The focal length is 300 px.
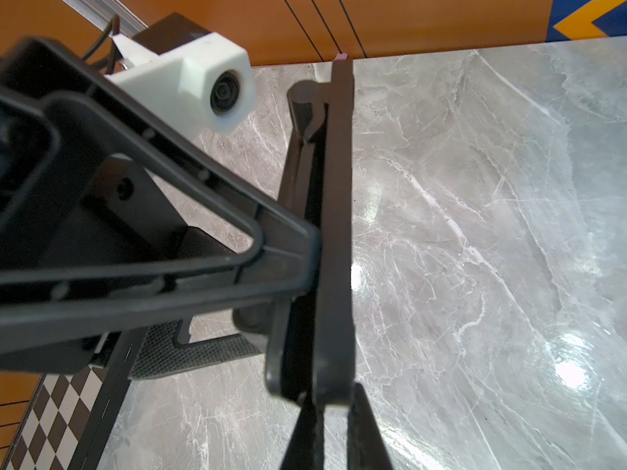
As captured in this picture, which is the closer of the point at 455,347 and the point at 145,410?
the point at 455,347

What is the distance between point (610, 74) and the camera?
229mm

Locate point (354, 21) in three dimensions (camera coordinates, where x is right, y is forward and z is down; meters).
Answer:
(0.052, 0.350, -0.241)

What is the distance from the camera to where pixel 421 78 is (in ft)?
1.06

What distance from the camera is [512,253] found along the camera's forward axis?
23.6cm

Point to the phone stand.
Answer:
[335, 202]

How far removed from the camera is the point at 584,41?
0.804ft

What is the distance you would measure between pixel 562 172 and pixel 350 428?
0.27m

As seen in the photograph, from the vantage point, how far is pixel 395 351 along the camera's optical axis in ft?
0.87

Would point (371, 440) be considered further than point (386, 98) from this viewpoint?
No

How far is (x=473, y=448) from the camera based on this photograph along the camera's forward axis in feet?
0.72

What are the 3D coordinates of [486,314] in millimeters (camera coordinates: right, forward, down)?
(144, 235, 62)

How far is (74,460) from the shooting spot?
410mm

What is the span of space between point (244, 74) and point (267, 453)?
1.055 feet

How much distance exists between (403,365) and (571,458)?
0.12 metres

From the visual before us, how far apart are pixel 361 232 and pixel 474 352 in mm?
146

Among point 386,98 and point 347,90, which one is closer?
point 347,90

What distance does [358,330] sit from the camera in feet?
0.94
